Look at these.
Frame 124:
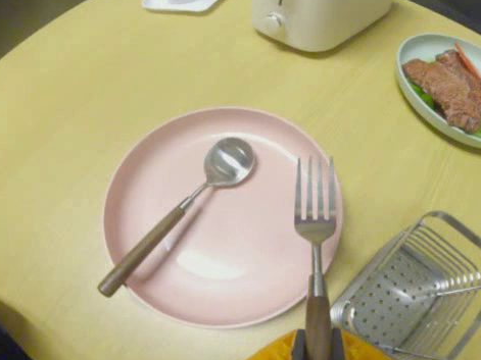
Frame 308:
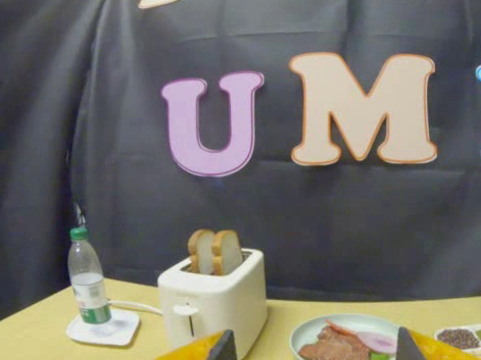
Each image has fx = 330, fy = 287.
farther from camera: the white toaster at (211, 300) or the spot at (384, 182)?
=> the spot at (384, 182)
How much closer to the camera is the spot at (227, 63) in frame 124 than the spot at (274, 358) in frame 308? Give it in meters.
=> 0.07 m
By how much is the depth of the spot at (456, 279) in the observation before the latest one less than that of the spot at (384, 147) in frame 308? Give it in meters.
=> 0.48 m
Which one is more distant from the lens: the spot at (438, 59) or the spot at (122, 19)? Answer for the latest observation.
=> the spot at (122, 19)
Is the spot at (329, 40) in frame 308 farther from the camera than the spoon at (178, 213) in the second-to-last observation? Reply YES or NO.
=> YES
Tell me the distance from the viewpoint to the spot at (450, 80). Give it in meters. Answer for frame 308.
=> approximately 0.67 m
